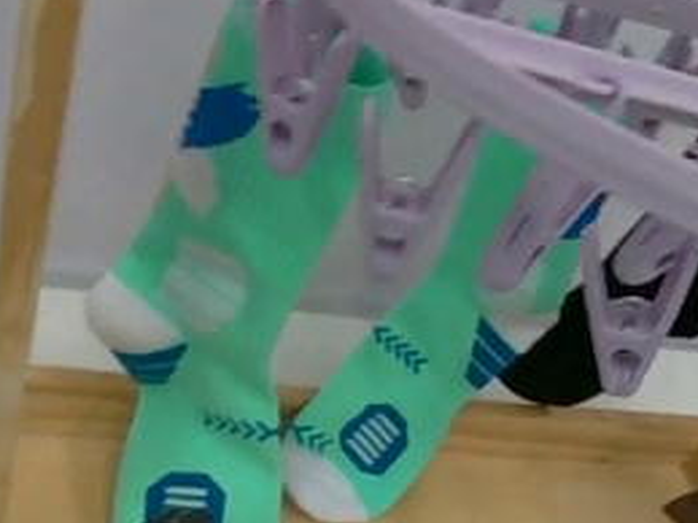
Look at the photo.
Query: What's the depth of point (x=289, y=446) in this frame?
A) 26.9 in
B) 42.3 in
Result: A)
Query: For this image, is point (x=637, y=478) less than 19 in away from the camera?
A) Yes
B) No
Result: B)
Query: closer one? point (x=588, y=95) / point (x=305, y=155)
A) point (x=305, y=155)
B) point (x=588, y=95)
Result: B)
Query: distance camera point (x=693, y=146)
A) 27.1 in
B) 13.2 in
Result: B)
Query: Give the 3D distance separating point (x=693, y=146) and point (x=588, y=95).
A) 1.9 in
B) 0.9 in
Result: A)
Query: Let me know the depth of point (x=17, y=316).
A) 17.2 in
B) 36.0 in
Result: A)
